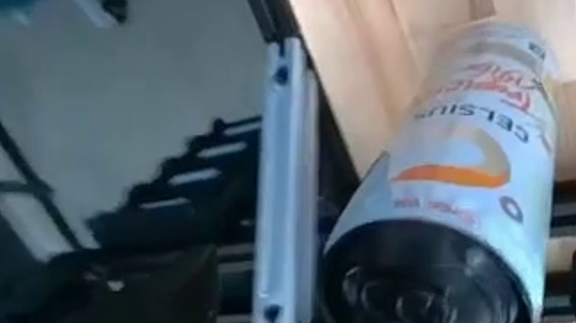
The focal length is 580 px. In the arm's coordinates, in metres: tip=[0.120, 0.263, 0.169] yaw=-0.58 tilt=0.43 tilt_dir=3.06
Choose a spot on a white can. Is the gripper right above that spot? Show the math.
White can: at (452, 224)
Going straight down, the gripper lands at: (480, 125)
Error right in the image ≈ 0.003 m
Error up in the image ≈ -0.008 m
Image right, in the arm's axes = (cos(yaw), sin(yaw)) = (cos(-0.58), sin(-0.58)) = (0.836, -0.548)
Image up, in the arm's axes = (-sin(yaw), cos(yaw)) = (0.548, 0.836)
Move = error right * image right + error up * image up = 0.003 * (0.836, -0.548) + (-0.008) * (0.548, 0.836) = (-0.002, -0.008) m
New position = tip + move = (0.120, 0.263) + (-0.002, -0.008) = (0.118, 0.255) m
Distance to move = sqrt((-0.002)^2 + (-0.008)^2) = 0.008 m
Lined up (within 0.02 m)? 0.008 < 0.02, so yes
